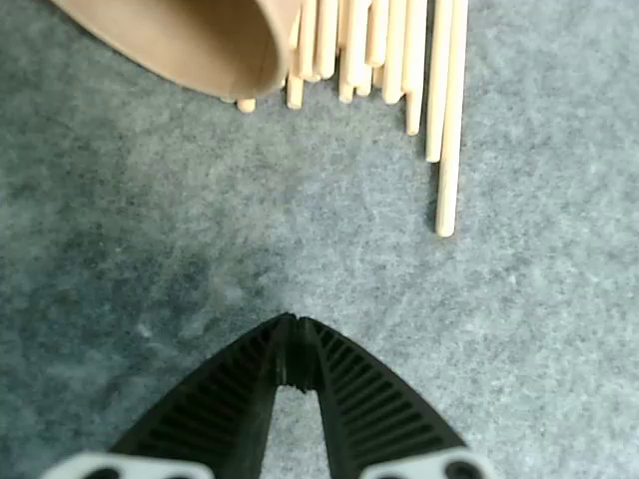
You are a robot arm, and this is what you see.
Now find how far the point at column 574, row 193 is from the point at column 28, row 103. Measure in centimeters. Straight line: 17.0 centimeters.
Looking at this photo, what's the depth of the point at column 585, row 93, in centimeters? 15.5 centimeters or so.
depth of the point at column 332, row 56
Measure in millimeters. It's about 132 millimeters away.
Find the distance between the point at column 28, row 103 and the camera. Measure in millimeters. The point at column 28, row 103 sits about 130 millimeters away.
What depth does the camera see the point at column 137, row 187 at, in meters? I'd say 0.131 meters.
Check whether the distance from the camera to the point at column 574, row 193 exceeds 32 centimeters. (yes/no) no
